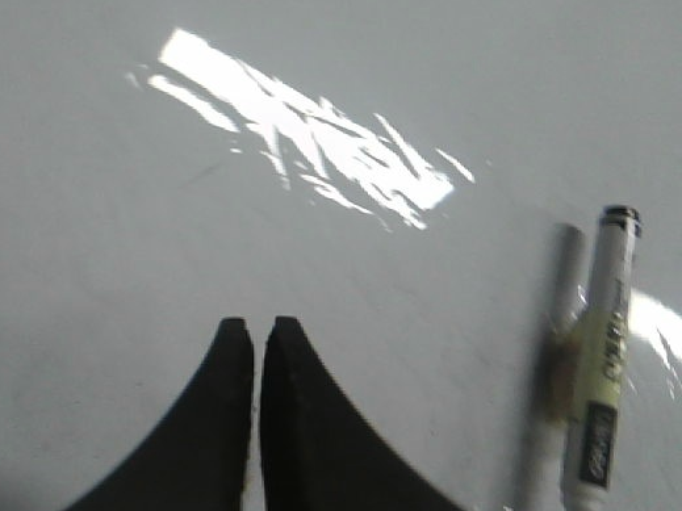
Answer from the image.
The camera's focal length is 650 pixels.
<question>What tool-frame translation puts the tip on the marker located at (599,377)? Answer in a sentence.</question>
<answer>My fingers reach the marker located at (599,377) once I move 0.123 meters right, 0.077 meters down and 0.097 meters forward.</answer>
